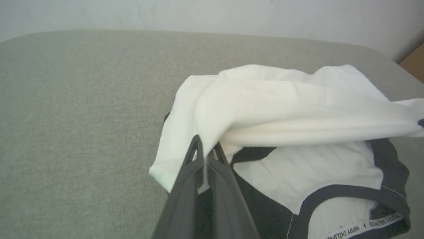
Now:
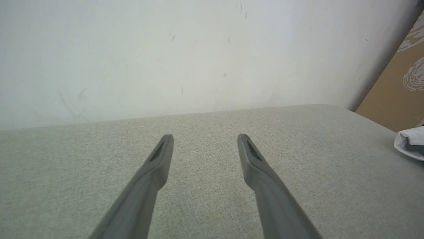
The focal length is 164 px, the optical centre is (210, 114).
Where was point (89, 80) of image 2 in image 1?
out of view
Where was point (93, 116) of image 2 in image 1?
[149, 21]
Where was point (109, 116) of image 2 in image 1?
[161, 23]
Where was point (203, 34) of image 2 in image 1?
out of view
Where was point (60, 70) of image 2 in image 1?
out of view
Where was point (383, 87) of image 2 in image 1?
out of view
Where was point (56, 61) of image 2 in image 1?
out of view
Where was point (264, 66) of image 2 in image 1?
out of view
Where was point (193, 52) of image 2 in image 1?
out of view
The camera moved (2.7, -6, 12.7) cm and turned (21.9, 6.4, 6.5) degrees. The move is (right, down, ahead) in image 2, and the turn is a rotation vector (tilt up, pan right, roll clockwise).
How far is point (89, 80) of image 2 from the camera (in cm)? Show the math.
Same point in image 1: out of view, so can't triangulate
Estimated depth ~ 35.1 cm
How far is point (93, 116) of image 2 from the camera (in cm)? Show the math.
Same point in image 1: (149, 21)
Lens distortion: small
Without the rotation = (149, 21) rotated by (-21.9, -6.4, -6.5) degrees = (130, 97)
Disparity in x = 130 - 93 = 37 px
Pixels from centre = 130 - 210 = -80 px
Depth = (focal length * move right - pixels from centre * move ahead) / disparity = (164 * 2.7 - (-80) * 12.7) / 37 = (442.8 - (-1016)) / 37 = 1458.8 / 37 = 39.4 cm
